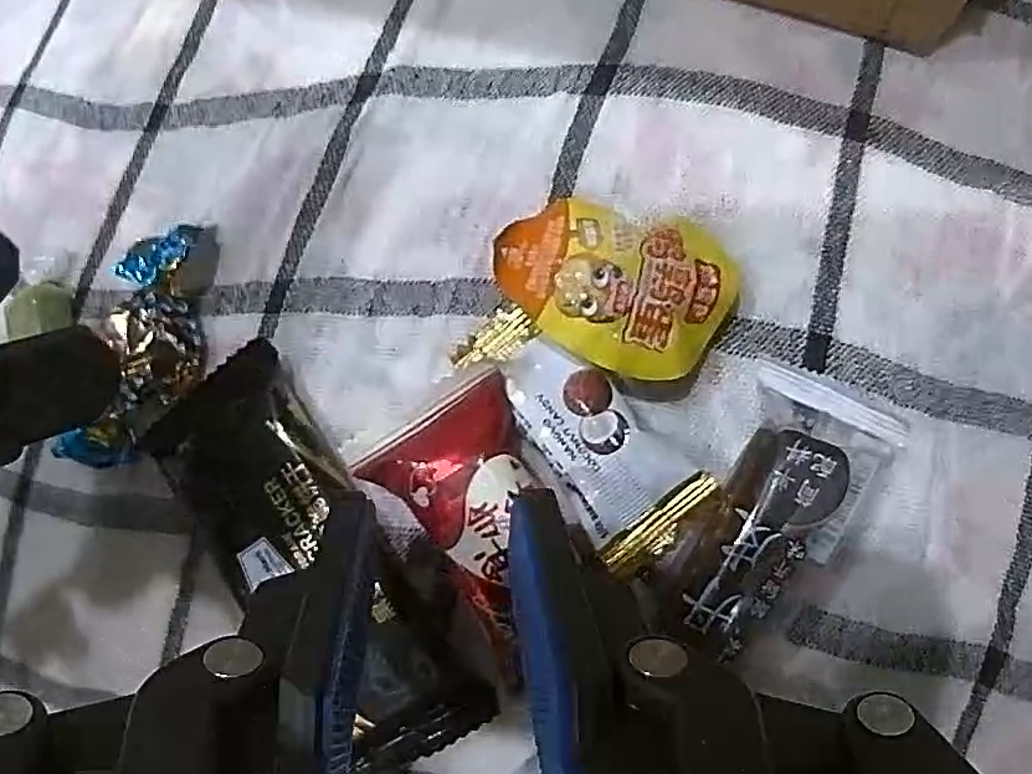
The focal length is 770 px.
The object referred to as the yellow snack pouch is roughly 4.7 cm long.
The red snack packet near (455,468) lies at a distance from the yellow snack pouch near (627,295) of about 4.5 cm.
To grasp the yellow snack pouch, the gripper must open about 2.8 cm.
